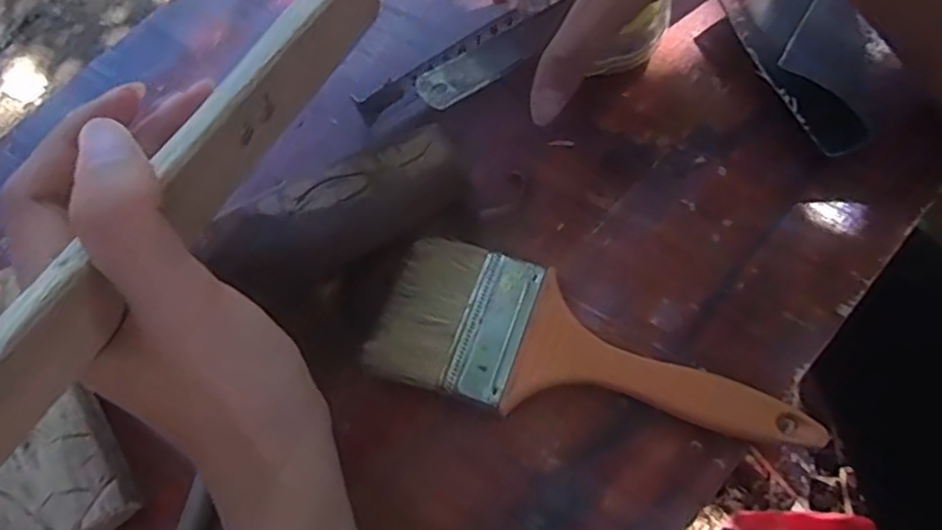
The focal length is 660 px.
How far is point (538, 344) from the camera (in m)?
0.27
